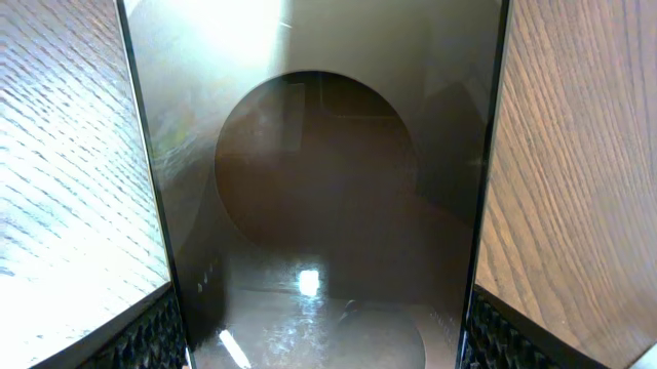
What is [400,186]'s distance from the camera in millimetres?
79

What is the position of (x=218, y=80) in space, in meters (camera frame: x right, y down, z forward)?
(-0.025, -0.024, 0.075)

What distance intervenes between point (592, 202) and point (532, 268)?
80 millimetres

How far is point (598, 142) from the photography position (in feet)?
0.902

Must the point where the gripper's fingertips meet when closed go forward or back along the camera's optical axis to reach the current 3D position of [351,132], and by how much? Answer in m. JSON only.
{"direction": "back", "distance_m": 0.019}

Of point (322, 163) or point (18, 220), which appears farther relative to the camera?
point (18, 220)

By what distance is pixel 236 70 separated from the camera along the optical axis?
0.074 metres

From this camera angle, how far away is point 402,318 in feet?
0.295

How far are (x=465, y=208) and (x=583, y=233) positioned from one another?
0.313 meters

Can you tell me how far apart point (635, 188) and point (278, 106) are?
0.385 meters

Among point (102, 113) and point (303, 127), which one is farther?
point (102, 113)

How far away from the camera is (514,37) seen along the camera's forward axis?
0.214 m

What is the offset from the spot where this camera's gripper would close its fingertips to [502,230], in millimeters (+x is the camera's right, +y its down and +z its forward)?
(142, 4, 178)

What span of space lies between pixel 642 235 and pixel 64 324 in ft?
1.648

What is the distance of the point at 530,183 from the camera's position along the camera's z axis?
265 millimetres

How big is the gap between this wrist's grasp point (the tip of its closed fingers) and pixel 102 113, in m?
0.140

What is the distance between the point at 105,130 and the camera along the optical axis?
15.8 cm

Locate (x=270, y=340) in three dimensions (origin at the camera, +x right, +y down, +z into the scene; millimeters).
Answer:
(-17, 44, 94)

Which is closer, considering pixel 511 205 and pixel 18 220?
pixel 18 220

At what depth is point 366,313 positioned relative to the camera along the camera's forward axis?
9.0cm

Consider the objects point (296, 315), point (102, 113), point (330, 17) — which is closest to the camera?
point (330, 17)

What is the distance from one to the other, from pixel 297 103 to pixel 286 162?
14mm

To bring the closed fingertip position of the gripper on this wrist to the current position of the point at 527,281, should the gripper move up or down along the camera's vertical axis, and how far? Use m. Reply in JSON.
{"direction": "down", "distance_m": 0.056}

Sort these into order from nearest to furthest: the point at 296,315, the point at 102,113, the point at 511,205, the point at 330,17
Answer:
the point at 330,17
the point at 296,315
the point at 102,113
the point at 511,205

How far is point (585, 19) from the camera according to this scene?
8.98 inches

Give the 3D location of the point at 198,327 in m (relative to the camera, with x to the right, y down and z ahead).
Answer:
(-0.037, 0.040, 0.093)

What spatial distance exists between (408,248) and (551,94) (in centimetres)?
22.7
